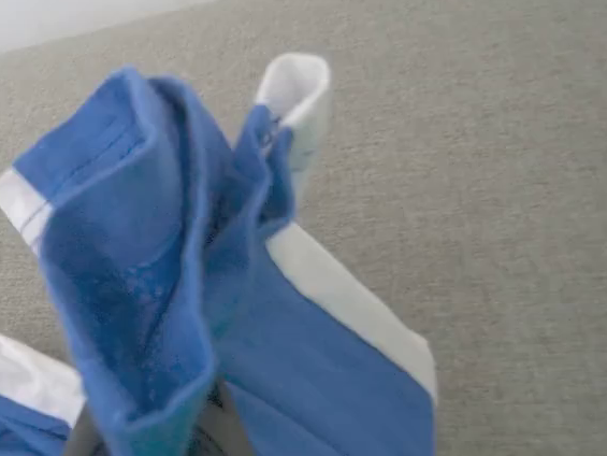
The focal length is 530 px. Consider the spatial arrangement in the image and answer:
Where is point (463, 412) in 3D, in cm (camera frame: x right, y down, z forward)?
(4.9, 5.8, 18.2)

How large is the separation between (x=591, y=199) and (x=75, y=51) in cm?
30.9

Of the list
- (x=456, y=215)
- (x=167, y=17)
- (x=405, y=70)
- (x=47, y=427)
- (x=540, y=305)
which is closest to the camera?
(x=47, y=427)

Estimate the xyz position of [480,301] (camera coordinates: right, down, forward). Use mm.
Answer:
(59, 26, 203)

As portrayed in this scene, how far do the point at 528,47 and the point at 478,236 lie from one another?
116mm

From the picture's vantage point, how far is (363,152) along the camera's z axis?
0.820 feet

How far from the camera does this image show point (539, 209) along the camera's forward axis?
0.225 meters

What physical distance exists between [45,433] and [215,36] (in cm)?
25.5

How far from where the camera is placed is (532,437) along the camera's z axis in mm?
178

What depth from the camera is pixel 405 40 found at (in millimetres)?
301

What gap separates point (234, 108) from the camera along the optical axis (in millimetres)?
276

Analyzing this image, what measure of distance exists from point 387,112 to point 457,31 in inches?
2.74

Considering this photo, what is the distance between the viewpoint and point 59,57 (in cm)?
34.9

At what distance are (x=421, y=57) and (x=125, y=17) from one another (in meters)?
0.324

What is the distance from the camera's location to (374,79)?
11.09 inches

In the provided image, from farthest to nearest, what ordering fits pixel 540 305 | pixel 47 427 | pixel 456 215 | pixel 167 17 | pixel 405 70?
1. pixel 167 17
2. pixel 405 70
3. pixel 456 215
4. pixel 540 305
5. pixel 47 427

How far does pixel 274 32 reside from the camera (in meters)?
0.322

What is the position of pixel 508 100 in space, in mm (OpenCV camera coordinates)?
(86, -55, 263)

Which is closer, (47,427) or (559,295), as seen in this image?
(47,427)

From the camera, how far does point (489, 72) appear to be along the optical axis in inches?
10.90

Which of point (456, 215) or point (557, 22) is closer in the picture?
point (456, 215)

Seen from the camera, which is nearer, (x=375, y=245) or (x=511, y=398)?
(x=511, y=398)

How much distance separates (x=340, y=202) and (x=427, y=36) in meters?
0.121
